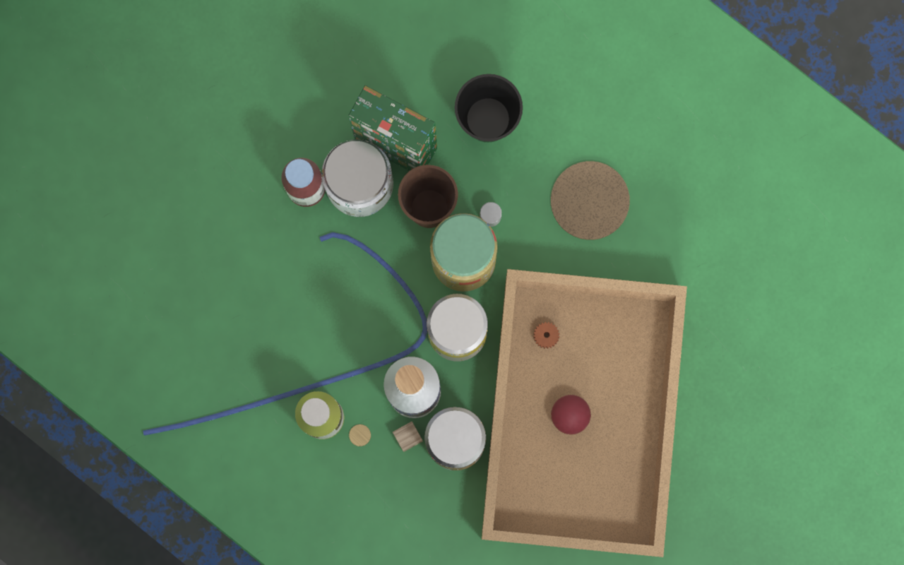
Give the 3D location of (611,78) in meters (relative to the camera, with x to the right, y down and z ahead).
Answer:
(0.184, -0.236, 2.740)

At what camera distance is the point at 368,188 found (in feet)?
8.623

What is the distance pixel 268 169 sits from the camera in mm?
2731

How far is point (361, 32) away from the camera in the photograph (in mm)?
2747

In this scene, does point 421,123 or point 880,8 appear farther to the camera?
point 880,8

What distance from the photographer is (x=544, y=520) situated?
8.812 ft

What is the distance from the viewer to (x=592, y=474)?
105.93 inches

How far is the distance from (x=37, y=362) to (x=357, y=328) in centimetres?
36.6

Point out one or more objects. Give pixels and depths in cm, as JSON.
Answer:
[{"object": "cylinder", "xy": [491, 213], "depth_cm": 269.4}, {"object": "cup", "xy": [489, 107], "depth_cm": 273.3}]

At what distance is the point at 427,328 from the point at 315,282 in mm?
187

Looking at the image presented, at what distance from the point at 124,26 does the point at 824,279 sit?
85.6 centimetres

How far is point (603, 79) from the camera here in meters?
2.740

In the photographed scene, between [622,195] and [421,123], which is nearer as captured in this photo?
[421,123]

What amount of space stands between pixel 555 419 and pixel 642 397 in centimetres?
10.9

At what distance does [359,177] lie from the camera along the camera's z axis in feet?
8.627

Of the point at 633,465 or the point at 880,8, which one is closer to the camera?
the point at 633,465

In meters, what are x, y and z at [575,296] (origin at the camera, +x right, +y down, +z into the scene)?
(0.141, 0.016, 2.711)

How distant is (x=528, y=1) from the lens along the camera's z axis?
9.020 feet
